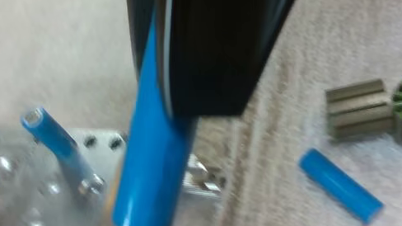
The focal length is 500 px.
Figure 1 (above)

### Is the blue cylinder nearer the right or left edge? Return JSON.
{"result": "right"}

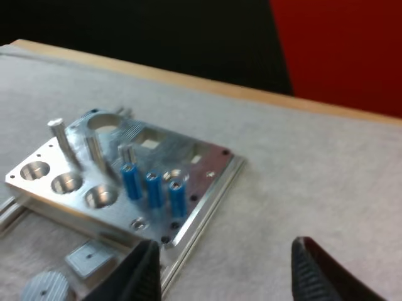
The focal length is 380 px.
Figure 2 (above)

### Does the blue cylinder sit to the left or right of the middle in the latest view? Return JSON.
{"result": "left"}

